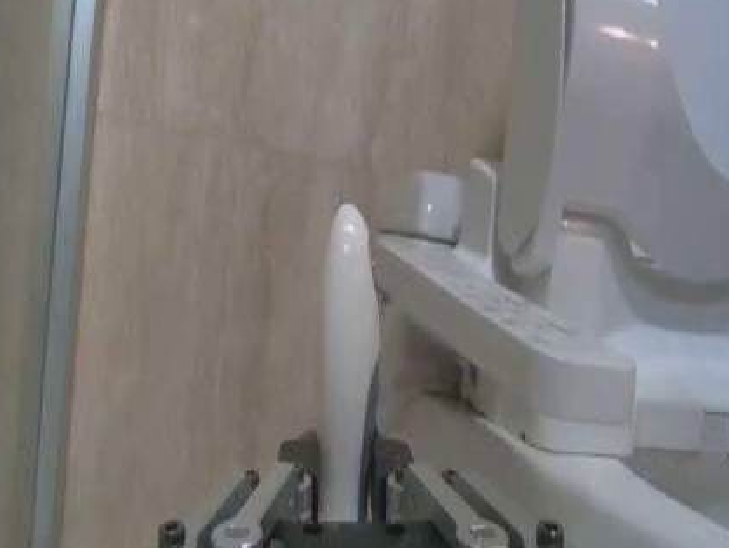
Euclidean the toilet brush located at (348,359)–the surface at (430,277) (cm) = 28.0
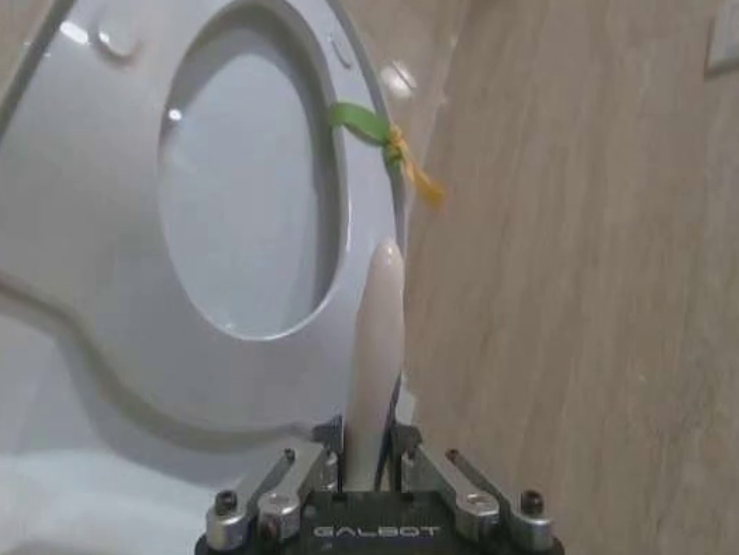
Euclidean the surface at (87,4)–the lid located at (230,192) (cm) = 18.2
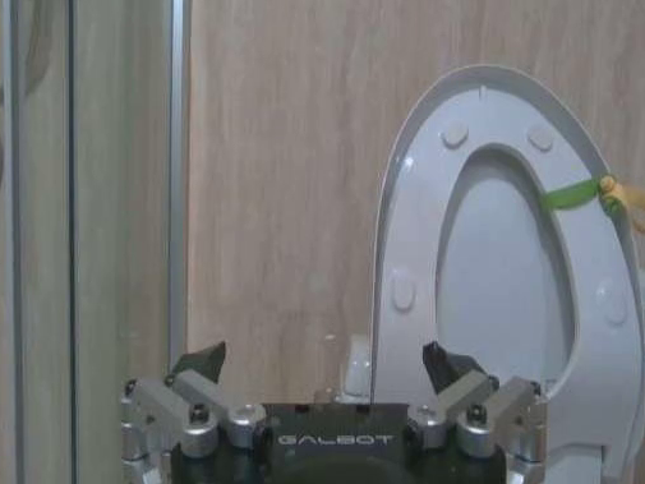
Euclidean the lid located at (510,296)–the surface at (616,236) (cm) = 16.2
